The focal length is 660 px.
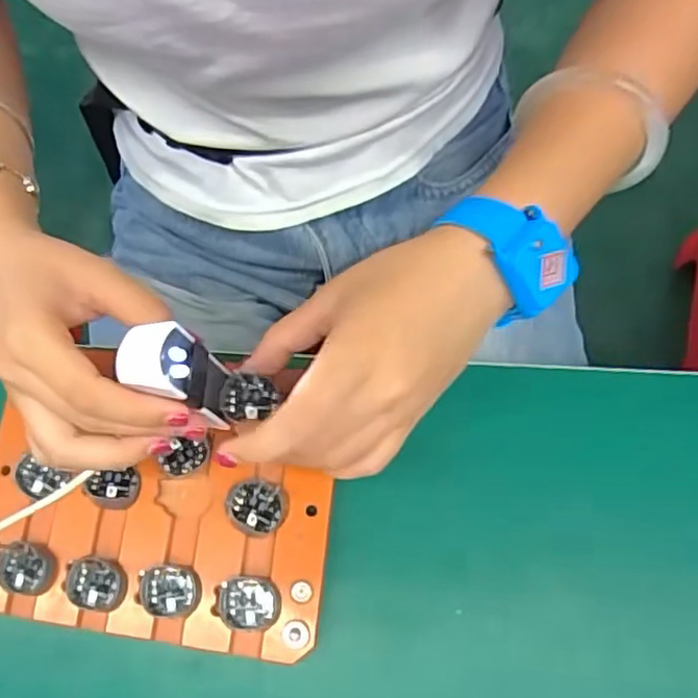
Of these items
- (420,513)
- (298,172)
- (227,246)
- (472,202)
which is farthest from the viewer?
(227,246)

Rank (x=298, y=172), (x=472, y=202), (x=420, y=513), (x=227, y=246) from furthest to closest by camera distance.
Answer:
1. (x=227, y=246)
2. (x=298, y=172)
3. (x=420, y=513)
4. (x=472, y=202)

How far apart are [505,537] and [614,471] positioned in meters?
0.07

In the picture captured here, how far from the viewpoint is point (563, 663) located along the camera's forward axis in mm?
330

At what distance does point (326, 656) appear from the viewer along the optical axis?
1.076 feet

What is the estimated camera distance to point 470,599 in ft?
1.10

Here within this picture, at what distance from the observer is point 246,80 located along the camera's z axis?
31.8 centimetres

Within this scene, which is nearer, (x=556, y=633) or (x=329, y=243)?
(x=556, y=633)

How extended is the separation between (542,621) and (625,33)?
0.28 meters

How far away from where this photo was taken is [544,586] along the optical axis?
0.34 metres

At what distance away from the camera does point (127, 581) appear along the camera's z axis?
12.52 inches

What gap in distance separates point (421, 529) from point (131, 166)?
320mm

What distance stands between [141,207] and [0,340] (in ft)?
0.86

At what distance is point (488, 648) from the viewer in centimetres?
32.9

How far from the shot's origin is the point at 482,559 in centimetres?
34.2

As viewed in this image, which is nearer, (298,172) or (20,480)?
(20,480)

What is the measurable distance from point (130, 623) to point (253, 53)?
0.28 m

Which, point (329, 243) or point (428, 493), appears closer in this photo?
point (428, 493)

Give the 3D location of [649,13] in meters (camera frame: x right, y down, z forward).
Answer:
(0.133, -0.151, 0.341)

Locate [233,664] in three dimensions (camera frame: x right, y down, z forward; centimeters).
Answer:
(-5.9, 16.2, 32.3)

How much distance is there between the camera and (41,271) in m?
0.27

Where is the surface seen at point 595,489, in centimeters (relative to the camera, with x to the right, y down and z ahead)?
(12.3, 7.3, 35.8)

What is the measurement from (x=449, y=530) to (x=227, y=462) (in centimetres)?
14.0
